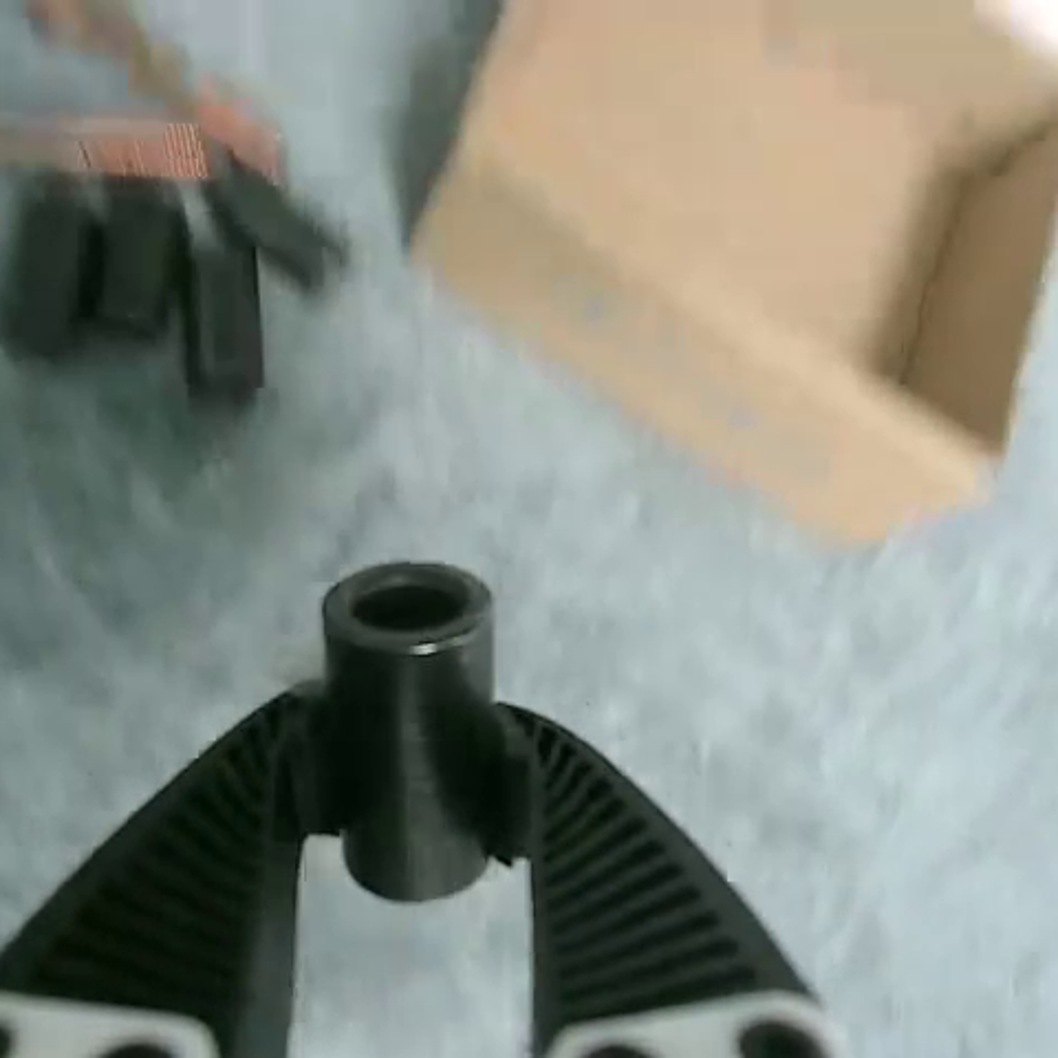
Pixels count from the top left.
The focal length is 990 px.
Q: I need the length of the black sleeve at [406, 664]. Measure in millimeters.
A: Around 40 millimeters.
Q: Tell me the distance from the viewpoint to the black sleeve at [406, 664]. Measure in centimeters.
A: Around 10.8 centimeters.
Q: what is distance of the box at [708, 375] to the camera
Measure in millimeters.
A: Around 254 millimeters.
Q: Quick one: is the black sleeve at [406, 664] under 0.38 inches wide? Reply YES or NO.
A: NO.
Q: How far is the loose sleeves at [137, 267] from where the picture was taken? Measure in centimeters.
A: Around 22.7 centimeters.
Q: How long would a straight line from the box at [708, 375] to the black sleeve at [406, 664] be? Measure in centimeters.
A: Around 17.0 centimeters.
